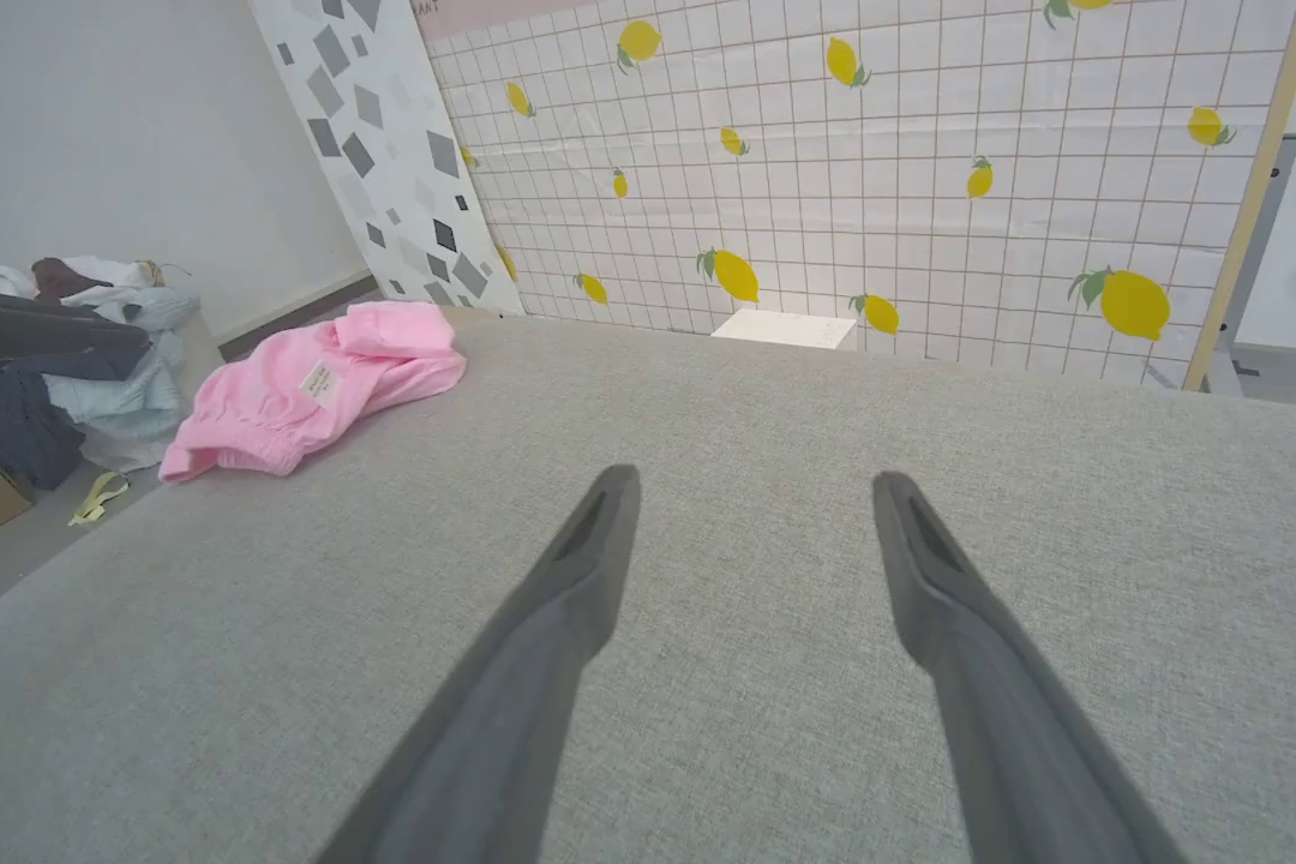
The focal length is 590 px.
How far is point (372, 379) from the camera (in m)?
0.423
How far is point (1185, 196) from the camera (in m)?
0.659
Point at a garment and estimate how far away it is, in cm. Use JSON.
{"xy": [379, 358], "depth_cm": 43.8}
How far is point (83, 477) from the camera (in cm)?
122.6
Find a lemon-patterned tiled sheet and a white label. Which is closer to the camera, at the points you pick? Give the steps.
Lemon-patterned tiled sheet: at (951, 169), depth ≈ 76.1 cm
White label: at (321, 382), depth ≈ 40.4 cm
Comparison: 40.4 < 76.1
Closer to the camera: white label
